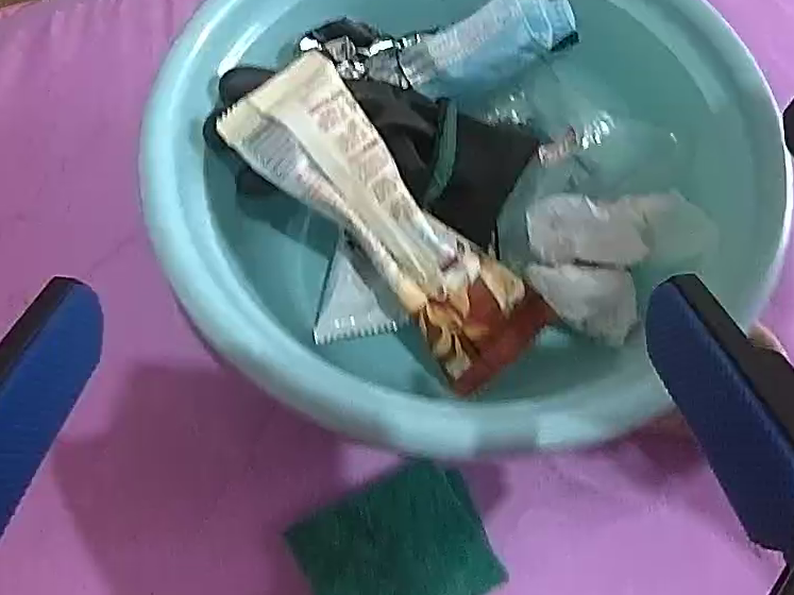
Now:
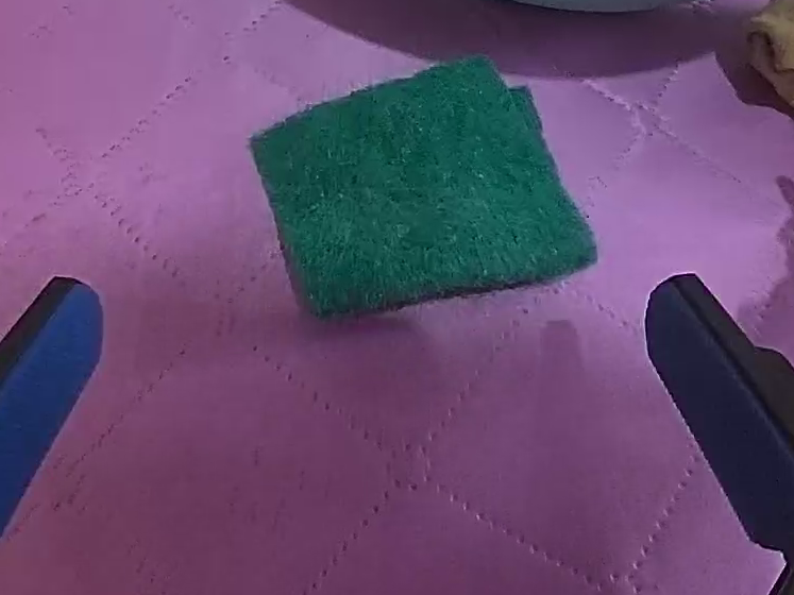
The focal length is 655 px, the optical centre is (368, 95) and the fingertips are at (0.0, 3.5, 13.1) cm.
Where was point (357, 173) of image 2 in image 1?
[355, 557]
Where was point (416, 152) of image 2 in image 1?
[389, 540]
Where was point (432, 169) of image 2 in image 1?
[400, 550]
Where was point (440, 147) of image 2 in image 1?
[404, 533]
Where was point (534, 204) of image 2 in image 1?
[468, 560]
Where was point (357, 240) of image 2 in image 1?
out of view
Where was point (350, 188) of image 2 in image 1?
[352, 568]
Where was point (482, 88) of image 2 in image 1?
[427, 485]
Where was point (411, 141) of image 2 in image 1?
[385, 533]
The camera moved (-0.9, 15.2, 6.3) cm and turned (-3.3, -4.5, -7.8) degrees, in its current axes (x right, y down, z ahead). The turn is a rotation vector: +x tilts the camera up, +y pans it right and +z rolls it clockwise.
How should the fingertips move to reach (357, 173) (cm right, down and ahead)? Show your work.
In image 1: (355, 557)
Lens distortion: too large to triangulate
Estimated depth ≈ 16.2 cm
Right of the camera = (x − centre x) × depth ÷ focal length = (357 − 368) × 16.2 ÷ 655 = -0.3 cm
Down from the camera = (y − centre y) × depth ÷ focal length = (173 − 95) × 16.2 ÷ 655 = 1.9 cm
From the fingertips = (right, down, depth) − fingertips = (-0.3, 1.9, 16.2) − (0.0, 3.5, 13.1) = (-0.3, -1.6, 3.1) cm
Between the fingers? no
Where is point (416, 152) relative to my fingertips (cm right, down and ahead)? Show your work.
In image 1: (389, 540)
Lens distortion: too large to triangulate
Estimated depth ≈ 16.5 cm
Right of the camera = (x − centre x) × depth ÷ focal length = (416 − 368) × 16.5 ÷ 655 = 1.2 cm
Down from the camera = (y − centre y) × depth ÷ focal length = (152 − 95) × 16.5 ÷ 655 = 1.4 cm
From the fingertips = (right, down, depth) − fingertips = (1.2, 1.4, 16.5) − (0.0, 3.5, 13.1) = (1.2, -2.1, 3.4) cm
Between the fingers? no
